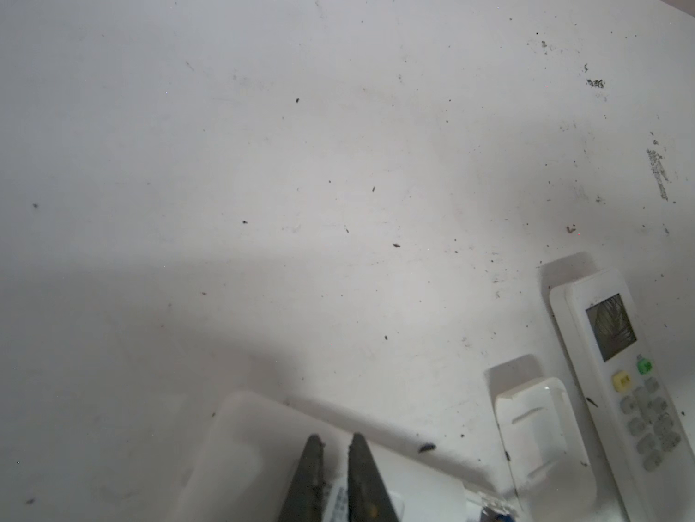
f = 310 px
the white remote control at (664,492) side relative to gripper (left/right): right
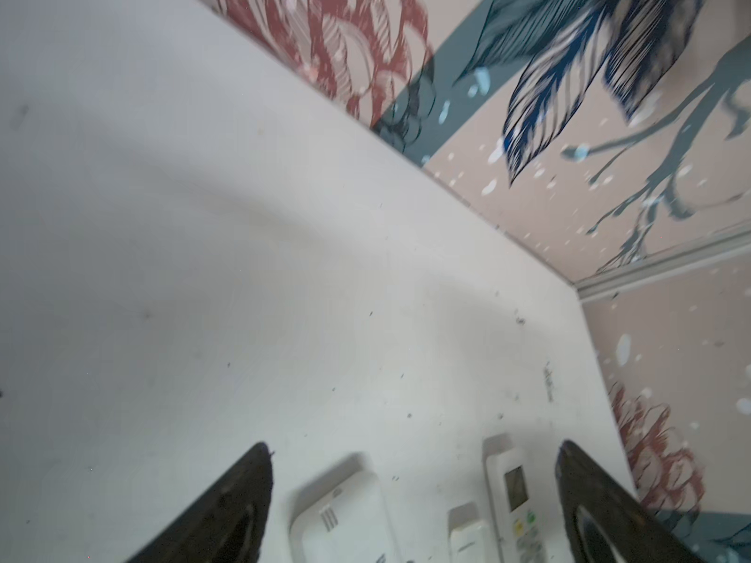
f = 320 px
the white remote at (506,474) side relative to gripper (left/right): right
